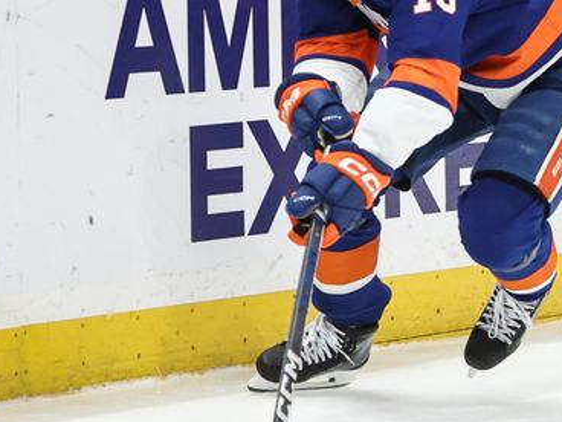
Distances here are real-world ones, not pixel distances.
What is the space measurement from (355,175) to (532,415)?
1274mm

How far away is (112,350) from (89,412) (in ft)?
1.60

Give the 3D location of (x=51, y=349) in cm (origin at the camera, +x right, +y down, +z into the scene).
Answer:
(-47, 28, 860)

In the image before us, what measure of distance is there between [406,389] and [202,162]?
72cm

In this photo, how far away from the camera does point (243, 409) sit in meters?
8.42

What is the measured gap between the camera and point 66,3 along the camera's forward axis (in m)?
8.63

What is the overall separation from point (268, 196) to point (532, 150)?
130 centimetres

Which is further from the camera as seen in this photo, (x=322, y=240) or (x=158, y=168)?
(x=158, y=168)

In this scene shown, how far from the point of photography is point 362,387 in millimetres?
8892

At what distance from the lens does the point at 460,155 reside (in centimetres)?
1028

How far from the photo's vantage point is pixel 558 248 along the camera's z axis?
34.3 ft

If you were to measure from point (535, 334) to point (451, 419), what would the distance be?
195cm

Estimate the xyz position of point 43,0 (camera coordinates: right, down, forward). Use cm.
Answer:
(-49, -43, 855)

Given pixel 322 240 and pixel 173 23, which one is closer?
pixel 322 240

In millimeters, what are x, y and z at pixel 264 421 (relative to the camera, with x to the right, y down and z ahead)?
(-31, 410, 8157)

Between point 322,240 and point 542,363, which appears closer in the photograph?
point 322,240

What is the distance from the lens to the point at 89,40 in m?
8.70

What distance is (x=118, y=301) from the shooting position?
8838 mm

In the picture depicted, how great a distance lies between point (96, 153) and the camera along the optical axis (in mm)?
8747

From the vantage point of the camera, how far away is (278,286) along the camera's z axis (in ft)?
31.1

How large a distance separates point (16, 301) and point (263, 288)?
107cm
